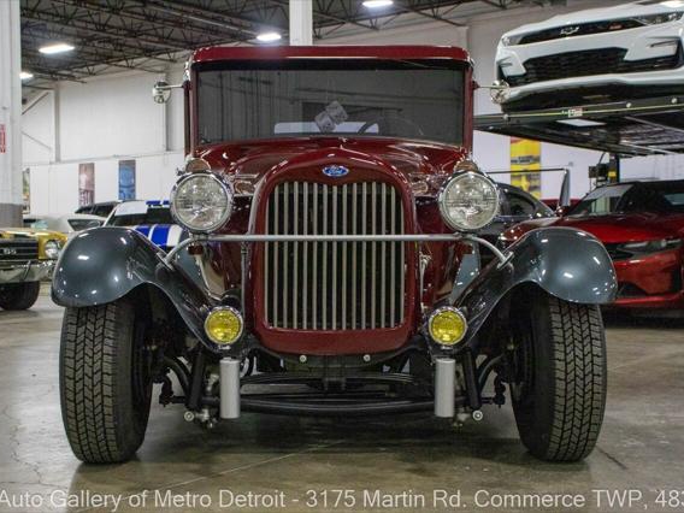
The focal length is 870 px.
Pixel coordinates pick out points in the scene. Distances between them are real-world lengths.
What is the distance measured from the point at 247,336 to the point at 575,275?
126cm

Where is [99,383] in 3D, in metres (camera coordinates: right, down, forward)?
(-0.91, 0.47, 3.24)

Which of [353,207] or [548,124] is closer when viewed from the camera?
[353,207]

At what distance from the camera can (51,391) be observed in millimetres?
5065

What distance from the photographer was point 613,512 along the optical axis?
2.88 m

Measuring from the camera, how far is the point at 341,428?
4.07 metres

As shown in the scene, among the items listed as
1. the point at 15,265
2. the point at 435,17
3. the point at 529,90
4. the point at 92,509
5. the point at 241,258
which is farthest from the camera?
the point at 435,17

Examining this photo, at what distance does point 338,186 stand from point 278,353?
2.23 ft

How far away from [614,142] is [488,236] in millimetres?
2426

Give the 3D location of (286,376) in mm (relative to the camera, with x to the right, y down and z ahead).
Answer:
(-221, 473, 3429)

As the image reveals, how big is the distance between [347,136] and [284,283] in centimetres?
111

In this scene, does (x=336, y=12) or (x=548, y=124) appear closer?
(x=548, y=124)

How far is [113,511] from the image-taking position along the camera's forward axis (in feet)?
9.47

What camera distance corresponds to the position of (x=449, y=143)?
426 centimetres

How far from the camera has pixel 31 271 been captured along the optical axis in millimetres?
9746

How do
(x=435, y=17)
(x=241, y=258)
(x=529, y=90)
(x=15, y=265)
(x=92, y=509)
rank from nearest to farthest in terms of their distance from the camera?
(x=92, y=509) → (x=241, y=258) → (x=529, y=90) → (x=15, y=265) → (x=435, y=17)

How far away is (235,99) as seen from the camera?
14.0ft

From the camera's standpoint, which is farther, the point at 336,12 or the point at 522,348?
the point at 336,12

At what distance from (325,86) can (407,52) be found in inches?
17.4

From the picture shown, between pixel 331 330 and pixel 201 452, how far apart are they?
33.5 inches

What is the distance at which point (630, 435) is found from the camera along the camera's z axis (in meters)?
3.94

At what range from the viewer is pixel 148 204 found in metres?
11.3

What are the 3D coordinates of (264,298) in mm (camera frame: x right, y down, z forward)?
(-294, 157, 3291)
